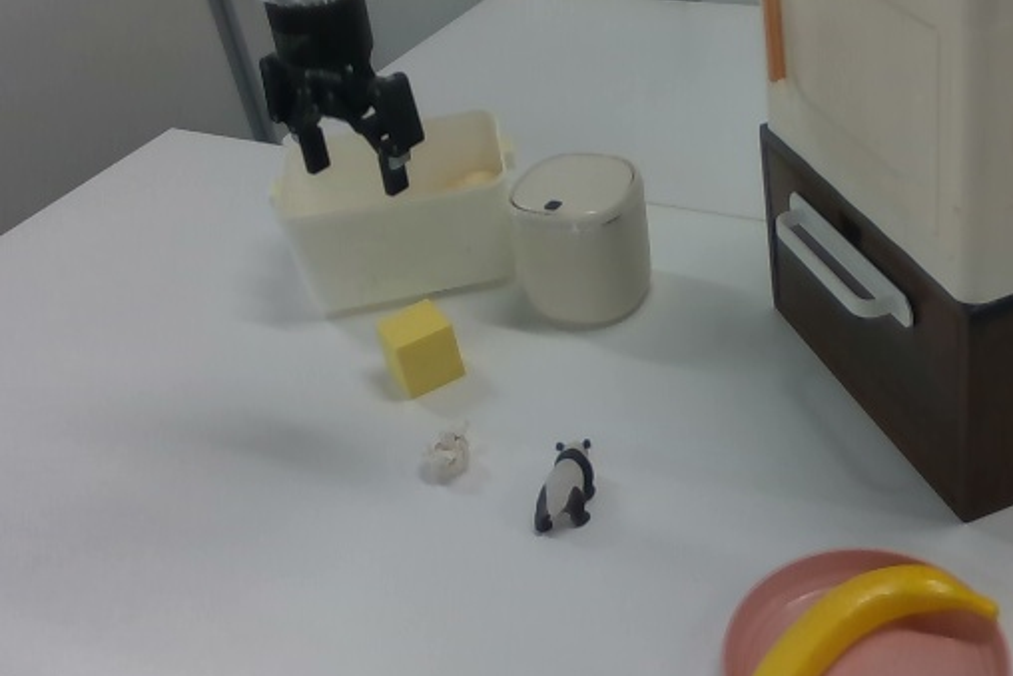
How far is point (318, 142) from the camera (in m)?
1.03
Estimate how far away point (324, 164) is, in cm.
104.2
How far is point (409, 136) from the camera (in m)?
0.96
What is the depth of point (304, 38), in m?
0.91
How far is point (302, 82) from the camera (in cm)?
97.8
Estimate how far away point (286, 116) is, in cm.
101.9
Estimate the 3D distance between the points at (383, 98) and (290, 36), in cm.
8.3
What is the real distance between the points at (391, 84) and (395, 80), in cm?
0.5
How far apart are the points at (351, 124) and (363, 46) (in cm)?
6.3
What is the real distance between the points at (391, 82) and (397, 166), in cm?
7.4
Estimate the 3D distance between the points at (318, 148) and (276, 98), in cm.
5.4
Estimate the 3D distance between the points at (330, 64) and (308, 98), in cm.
5.6
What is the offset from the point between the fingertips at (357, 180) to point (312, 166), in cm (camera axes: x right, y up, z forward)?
-4.2, 1.3, 1.2
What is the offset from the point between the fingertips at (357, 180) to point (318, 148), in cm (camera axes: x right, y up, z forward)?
-3.7, 2.8, 1.3
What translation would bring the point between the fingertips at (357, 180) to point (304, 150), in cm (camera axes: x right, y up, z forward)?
-4.6, 2.6, 0.3
